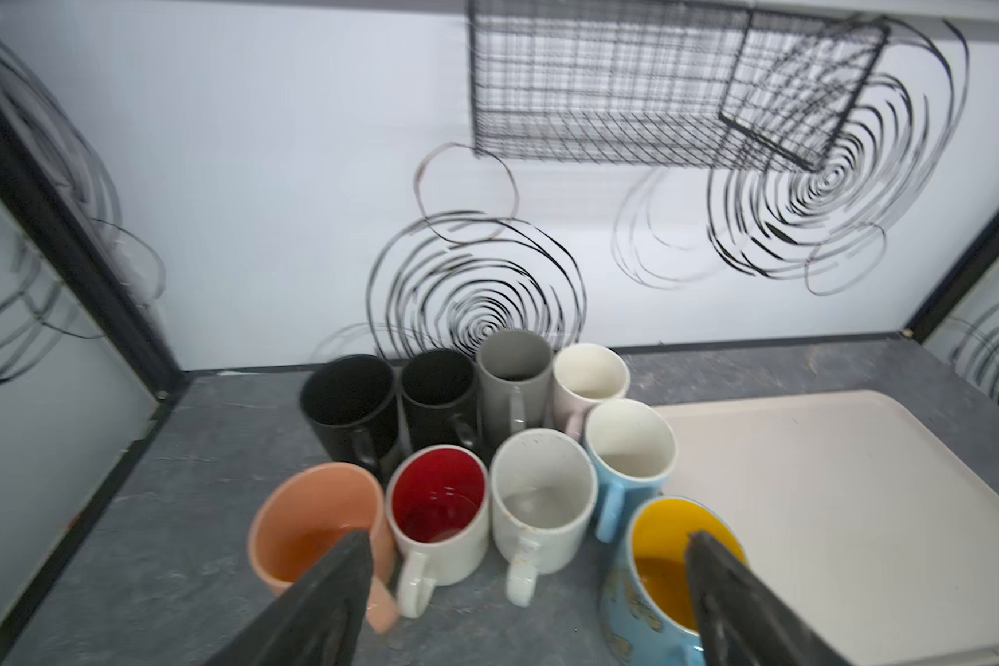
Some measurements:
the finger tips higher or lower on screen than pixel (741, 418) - lower
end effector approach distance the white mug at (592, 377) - 31.0 centimetres
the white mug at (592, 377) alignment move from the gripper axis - right by 7.7 centimetres, down by 15.8 centimetres
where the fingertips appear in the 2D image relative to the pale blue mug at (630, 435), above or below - below
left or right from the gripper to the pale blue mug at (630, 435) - right
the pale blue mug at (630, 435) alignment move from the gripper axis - right by 10.5 centimetres, down by 17.5 centimetres
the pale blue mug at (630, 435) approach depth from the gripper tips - 23.9 centimetres
